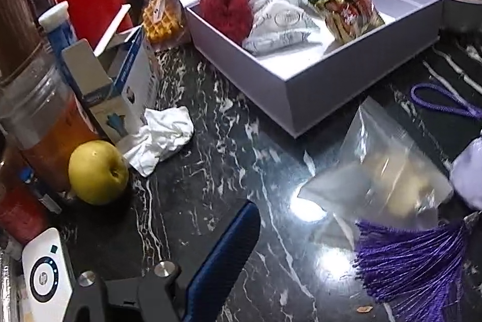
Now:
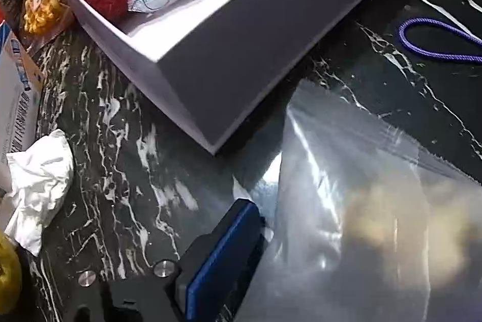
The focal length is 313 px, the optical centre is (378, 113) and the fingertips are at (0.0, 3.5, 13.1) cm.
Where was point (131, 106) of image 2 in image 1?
[241, 105]
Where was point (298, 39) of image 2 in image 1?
[351, 88]
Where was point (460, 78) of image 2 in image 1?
[443, 121]
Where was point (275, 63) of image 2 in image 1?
[337, 98]
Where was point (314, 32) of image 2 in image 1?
[362, 85]
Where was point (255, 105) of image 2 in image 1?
[322, 118]
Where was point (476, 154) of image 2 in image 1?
[441, 160]
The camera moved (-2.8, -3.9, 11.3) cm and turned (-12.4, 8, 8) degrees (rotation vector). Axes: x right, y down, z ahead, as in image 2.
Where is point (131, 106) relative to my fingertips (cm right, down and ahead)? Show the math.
Match in image 1: (241, 105)
Lens distortion: too large to triangulate
Depth by eye: about 13.8 cm
Right of the camera: about -14.2 cm
Down from the camera: about -0.4 cm
From the fingertips = (right, down, depth) - fingertips = (-14.2, -0.4, 13.8) - (0.0, 3.5, 13.1) = (-14.2, -3.9, 0.7) cm
Between the fingers? no
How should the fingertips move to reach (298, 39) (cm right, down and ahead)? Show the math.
Match in image 1: (351, 88)
Lens distortion: too large to triangulate
Depth by eye: about 15.2 cm
Right of the camera: about -4.1 cm
Down from the camera: about -3.7 cm
From the fingertips = (right, down, depth) - fingertips = (-4.1, -3.7, 15.2) - (0.0, 3.5, 13.1) = (-4.1, -7.2, 2.1) cm
Between the fingers? no
